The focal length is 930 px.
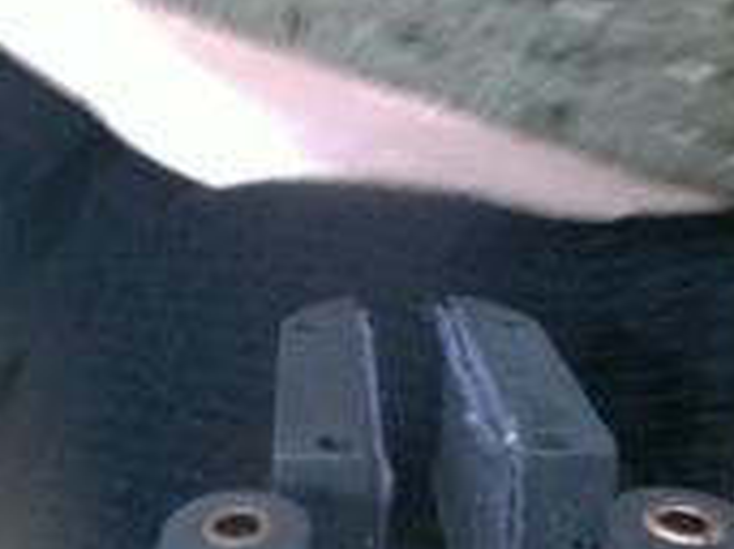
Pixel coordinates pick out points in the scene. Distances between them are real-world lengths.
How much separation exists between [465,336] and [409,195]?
0.169ft

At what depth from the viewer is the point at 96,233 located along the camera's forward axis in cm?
16.0

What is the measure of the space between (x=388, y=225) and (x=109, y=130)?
0.235ft

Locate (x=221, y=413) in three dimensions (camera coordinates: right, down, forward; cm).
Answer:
(-1.9, 1.8, 12.1)

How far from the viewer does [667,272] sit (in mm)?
115

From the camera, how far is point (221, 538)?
0.221ft

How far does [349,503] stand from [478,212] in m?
0.074

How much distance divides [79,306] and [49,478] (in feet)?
0.103

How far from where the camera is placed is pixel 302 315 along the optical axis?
0.103 m

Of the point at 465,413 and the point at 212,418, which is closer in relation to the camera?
the point at 465,413

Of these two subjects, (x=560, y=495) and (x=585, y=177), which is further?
(x=585, y=177)

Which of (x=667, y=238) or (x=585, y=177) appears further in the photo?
(x=585, y=177)

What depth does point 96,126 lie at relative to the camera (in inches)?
7.09

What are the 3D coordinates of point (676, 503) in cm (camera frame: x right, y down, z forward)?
(2.4, 1.8, 7.4)

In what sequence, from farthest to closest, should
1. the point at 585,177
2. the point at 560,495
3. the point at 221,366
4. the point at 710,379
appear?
the point at 585,177, the point at 221,366, the point at 710,379, the point at 560,495

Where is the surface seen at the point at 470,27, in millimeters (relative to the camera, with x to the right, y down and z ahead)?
(15, -37, 145)

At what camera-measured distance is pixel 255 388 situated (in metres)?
0.122

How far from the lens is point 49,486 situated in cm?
12.7

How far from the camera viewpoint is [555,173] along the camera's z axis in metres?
0.152

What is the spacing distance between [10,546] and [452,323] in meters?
0.068

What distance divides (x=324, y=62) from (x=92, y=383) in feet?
0.254

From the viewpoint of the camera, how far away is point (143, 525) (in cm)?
11.5

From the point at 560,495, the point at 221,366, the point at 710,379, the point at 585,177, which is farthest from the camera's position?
the point at 585,177
